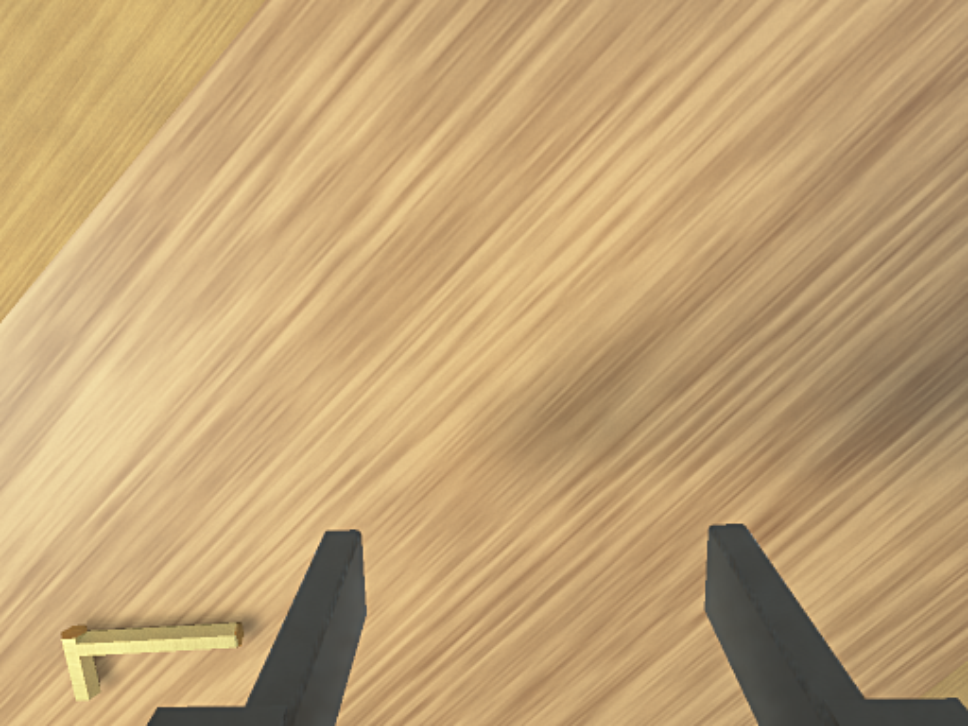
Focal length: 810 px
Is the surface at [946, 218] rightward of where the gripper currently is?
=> Yes
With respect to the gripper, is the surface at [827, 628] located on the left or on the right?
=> Right
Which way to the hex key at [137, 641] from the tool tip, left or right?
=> Left
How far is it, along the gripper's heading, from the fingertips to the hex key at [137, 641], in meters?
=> 0.039 meters
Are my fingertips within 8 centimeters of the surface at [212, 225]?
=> No
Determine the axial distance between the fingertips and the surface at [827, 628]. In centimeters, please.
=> 4.6 centimeters
